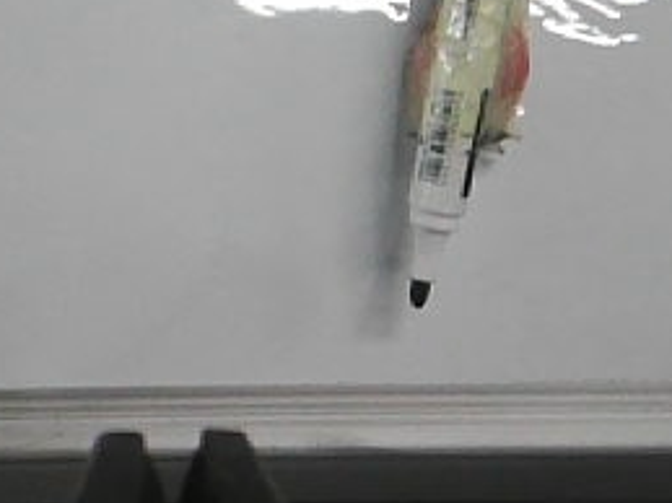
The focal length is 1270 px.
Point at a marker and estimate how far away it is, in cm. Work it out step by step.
Pixel: (468, 102)
Endpoints: (432, 28), (510, 37)
Apparent size = √((510 − 432)² + (37 − 28)²) = 79 px
Actual size ≈ 1.9 cm
Distance from the camera = focal length × actual size ÷ apparent size = 1270 × 1.9 ÷ 79 = 30.5 cm
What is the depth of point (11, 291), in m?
0.34
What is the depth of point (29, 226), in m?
0.34
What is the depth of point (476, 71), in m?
0.31
